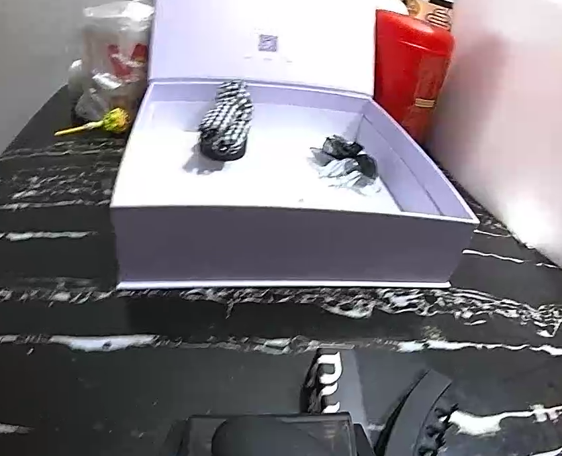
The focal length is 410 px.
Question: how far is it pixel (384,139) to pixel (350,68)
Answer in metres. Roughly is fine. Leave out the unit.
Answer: 0.09

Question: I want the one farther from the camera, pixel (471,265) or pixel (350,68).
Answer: pixel (350,68)

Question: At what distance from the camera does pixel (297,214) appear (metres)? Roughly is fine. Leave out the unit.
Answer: 0.23

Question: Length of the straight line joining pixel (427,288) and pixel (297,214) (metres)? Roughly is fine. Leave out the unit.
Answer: 0.12

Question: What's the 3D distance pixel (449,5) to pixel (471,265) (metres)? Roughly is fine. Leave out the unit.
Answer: 0.36

